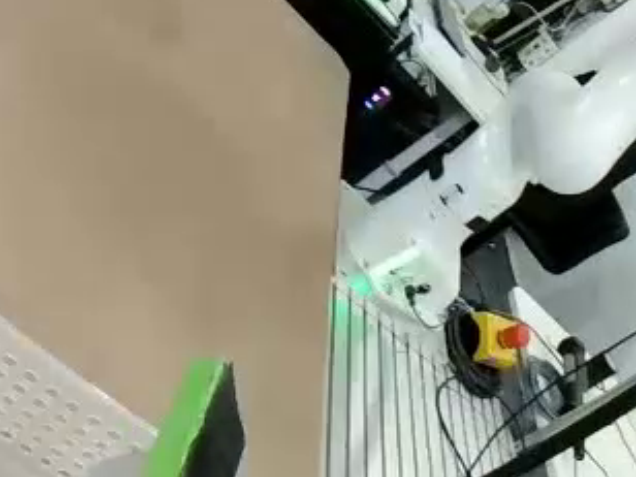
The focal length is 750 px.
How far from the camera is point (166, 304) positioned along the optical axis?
51.3 cm

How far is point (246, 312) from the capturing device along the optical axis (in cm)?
57.8

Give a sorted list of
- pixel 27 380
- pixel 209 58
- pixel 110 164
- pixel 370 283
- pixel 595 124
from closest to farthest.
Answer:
pixel 27 380, pixel 110 164, pixel 209 58, pixel 595 124, pixel 370 283

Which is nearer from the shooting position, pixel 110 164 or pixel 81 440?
pixel 81 440

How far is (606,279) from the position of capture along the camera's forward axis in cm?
329.4

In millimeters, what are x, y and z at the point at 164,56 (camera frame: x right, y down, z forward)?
(-152, -171, 700)

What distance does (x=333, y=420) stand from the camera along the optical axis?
2.670 feet

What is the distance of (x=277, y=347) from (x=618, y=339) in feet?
9.123

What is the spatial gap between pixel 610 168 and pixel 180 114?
541 mm

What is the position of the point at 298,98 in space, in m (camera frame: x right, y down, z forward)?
(-0.026, -0.169, 0.898)

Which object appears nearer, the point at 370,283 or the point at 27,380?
the point at 27,380

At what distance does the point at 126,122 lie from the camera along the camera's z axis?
0.594 meters

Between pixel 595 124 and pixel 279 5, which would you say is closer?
pixel 595 124

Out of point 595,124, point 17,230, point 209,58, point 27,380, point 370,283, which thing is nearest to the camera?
point 27,380

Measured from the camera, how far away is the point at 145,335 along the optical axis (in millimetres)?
481

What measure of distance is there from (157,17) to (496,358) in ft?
2.387

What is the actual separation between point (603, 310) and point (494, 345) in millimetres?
2313

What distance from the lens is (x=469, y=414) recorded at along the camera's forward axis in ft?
3.511

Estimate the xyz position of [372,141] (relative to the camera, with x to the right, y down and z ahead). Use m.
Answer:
(0.201, -0.360, 2.766)

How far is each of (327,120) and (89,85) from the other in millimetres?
402

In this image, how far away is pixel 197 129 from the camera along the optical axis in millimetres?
675

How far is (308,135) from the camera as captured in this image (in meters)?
0.863

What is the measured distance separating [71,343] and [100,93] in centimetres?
23.8
